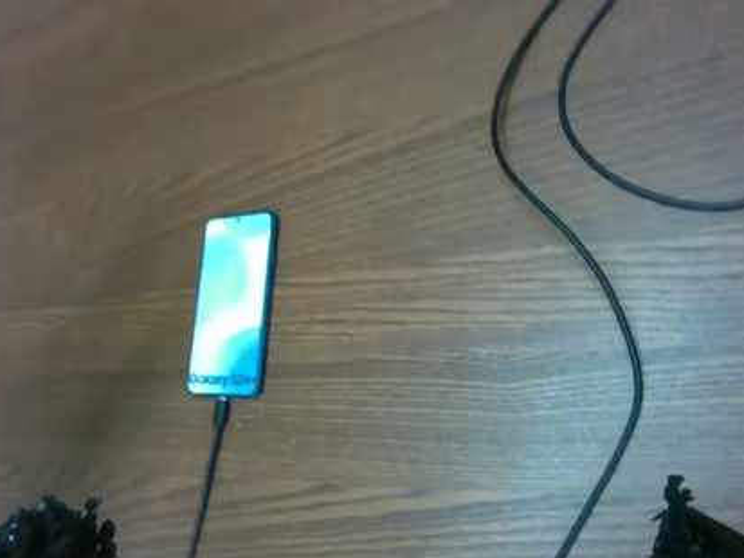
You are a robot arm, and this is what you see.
[request] Please find the distance between the phone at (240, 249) and the gripper's fingertips. Roughly is fine. Use a full sentence.
[reply] The Euclidean distance from the gripper fingertips to the phone is 44cm.
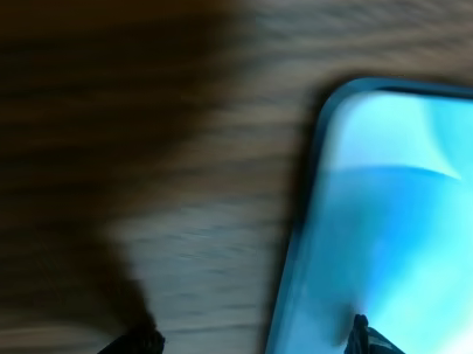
[request] Please find the distance between the phone and the gripper's fingertips. Roughly is fine. Use a full sentence.
[reply] The Euclidean distance from the gripper fingertips to the phone is 6cm.
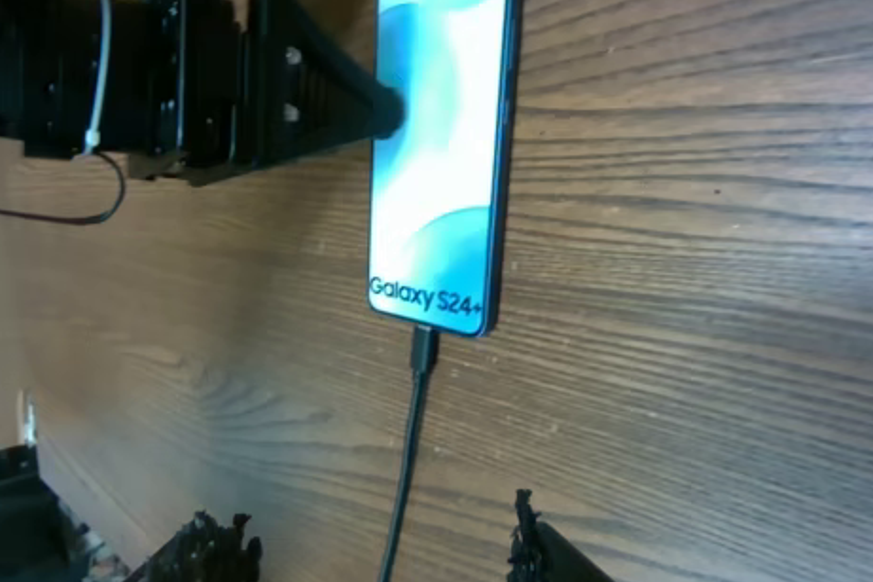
[request] Please find the distance between the phone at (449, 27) and the gripper's fingertips. Roughly is fine. Use a full sentence.
[reply] The Euclidean distance from the gripper fingertips to the phone is 23cm.
